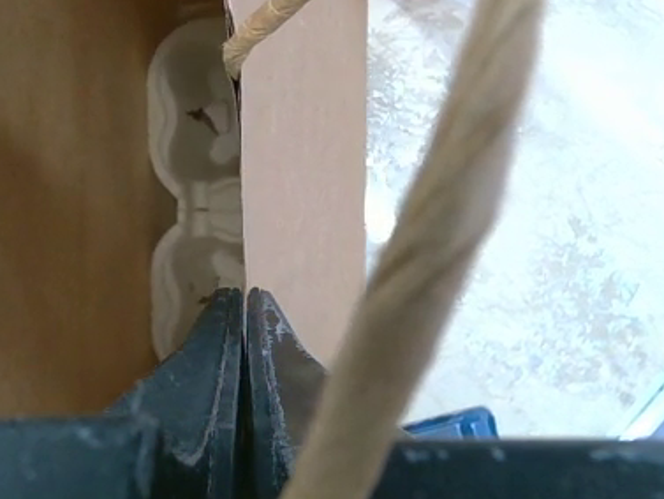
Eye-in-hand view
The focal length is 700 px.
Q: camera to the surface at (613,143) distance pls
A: 19 inches
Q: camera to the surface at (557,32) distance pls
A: 19 inches
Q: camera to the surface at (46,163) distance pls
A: 11 inches
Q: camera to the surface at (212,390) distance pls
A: 3 inches
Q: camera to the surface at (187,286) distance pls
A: 15 inches
